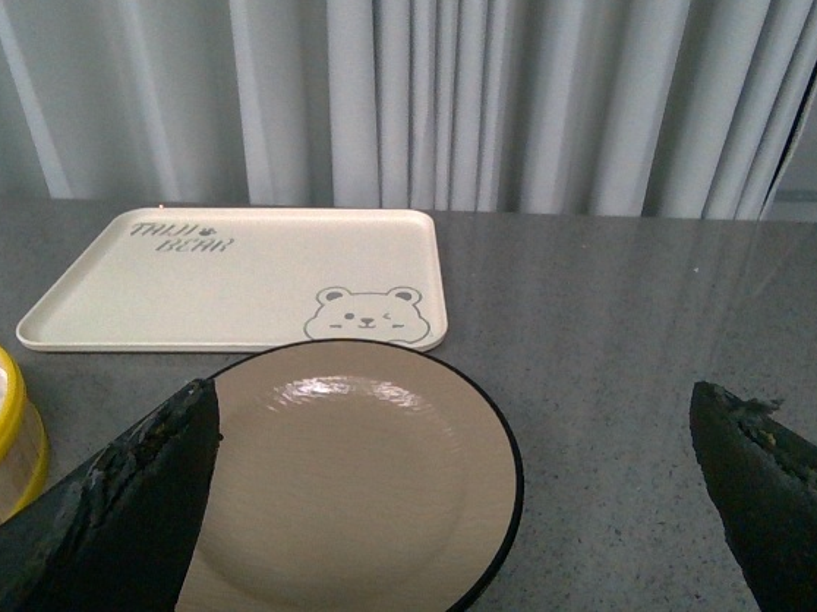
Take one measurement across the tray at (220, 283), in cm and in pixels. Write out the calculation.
Real size ≈ 37.9 cm
Edges: (59, 279), (441, 279)
Size in pixels = 441 - 59 = 382 px
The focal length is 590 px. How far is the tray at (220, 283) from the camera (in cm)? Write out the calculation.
Depth = focal length * real size / size in pixels = 590 * 37.9 / 382 = 58.5 cm
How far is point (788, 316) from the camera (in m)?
0.549
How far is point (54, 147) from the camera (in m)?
0.715
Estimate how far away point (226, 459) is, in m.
0.369
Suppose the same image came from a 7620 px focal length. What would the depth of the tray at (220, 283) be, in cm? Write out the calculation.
Depth = focal length * real size / size in pixels = 7620 * 37.9 / 382 = 756.0 cm
